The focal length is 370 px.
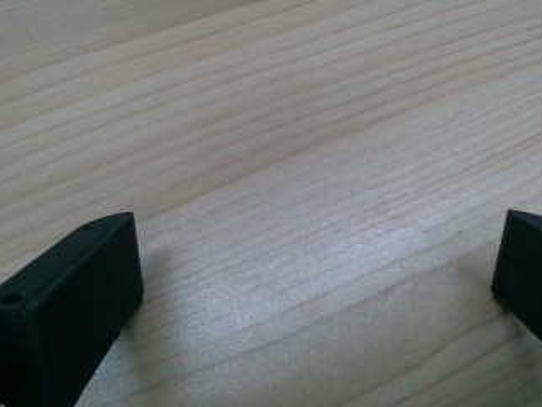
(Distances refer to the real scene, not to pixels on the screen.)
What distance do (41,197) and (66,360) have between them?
3.72 inches

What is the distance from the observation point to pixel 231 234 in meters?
0.132

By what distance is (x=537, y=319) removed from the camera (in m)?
0.086

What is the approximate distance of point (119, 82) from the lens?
0.544ft

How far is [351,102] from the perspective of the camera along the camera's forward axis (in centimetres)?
15.8

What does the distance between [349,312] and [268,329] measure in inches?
1.06

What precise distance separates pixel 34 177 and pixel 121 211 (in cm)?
4.0

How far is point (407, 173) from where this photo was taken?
5.58 inches

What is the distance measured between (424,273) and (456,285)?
1.1 cm

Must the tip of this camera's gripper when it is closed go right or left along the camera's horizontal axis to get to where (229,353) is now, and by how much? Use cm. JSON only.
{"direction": "left", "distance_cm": 2.4}

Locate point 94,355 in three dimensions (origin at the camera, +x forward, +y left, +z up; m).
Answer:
(0.075, 0.036, -0.031)

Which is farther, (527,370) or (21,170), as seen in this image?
(21,170)

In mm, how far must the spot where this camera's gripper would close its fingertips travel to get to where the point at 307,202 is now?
25

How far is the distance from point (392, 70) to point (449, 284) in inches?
3.84

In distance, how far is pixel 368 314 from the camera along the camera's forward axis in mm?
119

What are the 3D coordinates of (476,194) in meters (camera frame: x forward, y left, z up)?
(0.137, -0.078, 0.004)

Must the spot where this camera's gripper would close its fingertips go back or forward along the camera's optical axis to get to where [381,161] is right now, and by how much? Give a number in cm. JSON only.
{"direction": "forward", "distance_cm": 3.1}

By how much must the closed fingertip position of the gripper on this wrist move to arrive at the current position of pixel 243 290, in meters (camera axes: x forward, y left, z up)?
(0.010, 0.021, -0.021)

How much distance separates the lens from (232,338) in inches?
4.58

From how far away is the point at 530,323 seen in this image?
0.289ft

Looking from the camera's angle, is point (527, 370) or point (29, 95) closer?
point (527, 370)

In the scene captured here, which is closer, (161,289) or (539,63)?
(161,289)

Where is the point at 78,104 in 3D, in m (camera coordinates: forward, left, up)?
(0.161, 0.084, 0.043)

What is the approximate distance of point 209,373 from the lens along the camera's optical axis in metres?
0.112
